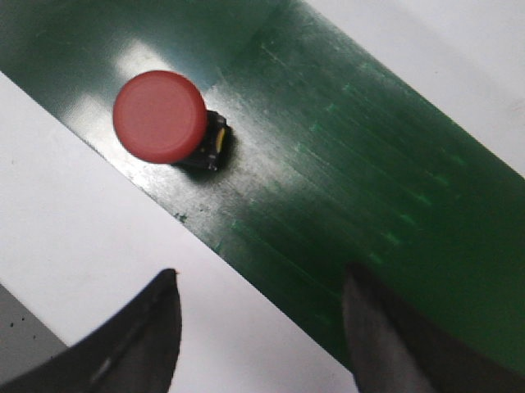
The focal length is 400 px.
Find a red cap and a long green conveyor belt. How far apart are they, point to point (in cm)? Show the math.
Red cap: pixel (159, 108), depth ≈ 16.9 cm
Long green conveyor belt: pixel (347, 169), depth ≈ 23.1 cm
Difference across the image ≈ 9.5 cm
Depth difference = 23.1 - 16.9 = 6.2 cm
Distance = sqrt(difference across the image^2 + depth difference^2) = sqrt(9.5^2 + 6.2^2) = 11.3 cm
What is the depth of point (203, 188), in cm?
23.2
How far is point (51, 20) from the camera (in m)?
0.239
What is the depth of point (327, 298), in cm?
23.0
